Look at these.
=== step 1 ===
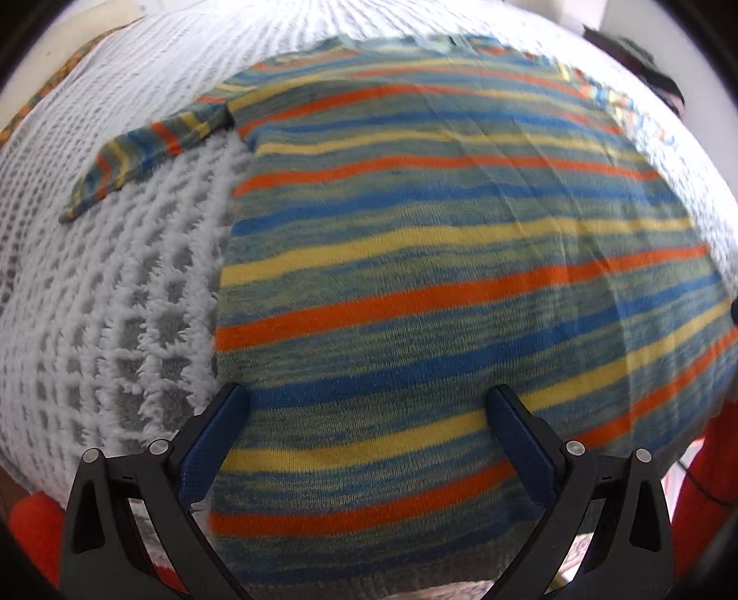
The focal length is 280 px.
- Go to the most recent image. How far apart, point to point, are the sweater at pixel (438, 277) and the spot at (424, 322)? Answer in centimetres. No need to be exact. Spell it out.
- two centimetres
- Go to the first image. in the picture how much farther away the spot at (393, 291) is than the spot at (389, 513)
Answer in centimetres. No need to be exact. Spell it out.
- three centimetres
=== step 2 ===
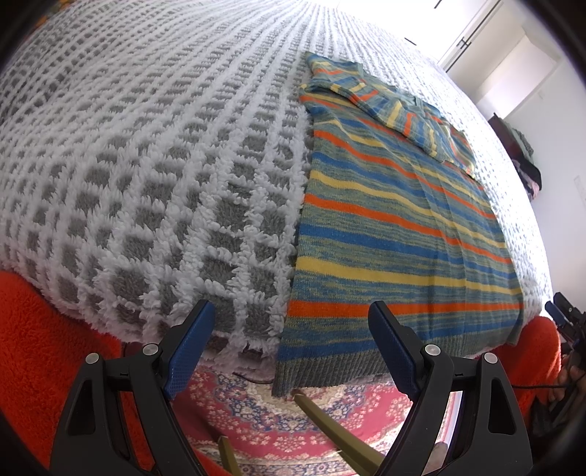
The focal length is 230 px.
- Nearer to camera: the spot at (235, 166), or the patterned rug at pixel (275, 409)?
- the spot at (235, 166)
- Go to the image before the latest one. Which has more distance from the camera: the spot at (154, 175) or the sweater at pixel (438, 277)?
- the spot at (154, 175)
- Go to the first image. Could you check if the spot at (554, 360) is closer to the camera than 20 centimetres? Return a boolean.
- true
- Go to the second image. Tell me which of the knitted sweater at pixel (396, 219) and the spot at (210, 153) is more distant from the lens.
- the knitted sweater at pixel (396, 219)
